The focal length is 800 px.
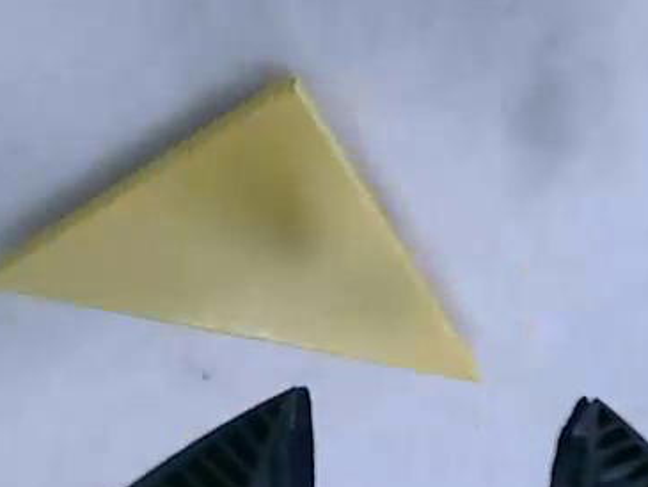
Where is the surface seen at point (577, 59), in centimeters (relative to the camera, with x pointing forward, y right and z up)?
(15.1, 4.8, 3.4)

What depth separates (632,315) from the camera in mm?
182

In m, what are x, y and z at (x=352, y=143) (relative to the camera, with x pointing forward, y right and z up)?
(0.154, 0.005, 0.019)

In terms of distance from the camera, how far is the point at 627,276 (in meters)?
0.18

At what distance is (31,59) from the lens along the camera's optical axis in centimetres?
14.1

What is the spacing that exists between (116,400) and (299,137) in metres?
0.07

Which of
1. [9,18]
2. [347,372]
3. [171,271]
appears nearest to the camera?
[9,18]

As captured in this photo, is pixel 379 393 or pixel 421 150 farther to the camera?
pixel 379 393

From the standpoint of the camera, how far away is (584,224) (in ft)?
0.55

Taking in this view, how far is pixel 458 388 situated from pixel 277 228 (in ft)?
0.21

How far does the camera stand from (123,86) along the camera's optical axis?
145 mm

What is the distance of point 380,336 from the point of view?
173mm

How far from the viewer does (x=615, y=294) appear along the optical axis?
178 mm

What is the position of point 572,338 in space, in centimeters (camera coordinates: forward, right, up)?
(18.2, 5.7, -2.2)

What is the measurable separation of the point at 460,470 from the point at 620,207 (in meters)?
0.08

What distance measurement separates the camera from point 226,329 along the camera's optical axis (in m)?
0.17

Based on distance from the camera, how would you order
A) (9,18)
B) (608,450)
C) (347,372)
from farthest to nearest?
(347,372) → (9,18) → (608,450)

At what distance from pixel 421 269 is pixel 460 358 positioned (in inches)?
0.94

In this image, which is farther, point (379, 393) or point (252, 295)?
point (379, 393)

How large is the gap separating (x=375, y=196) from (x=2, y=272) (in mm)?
74

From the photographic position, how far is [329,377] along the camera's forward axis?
0.591ft

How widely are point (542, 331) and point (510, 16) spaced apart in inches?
2.81

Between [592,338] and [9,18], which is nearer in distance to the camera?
[9,18]
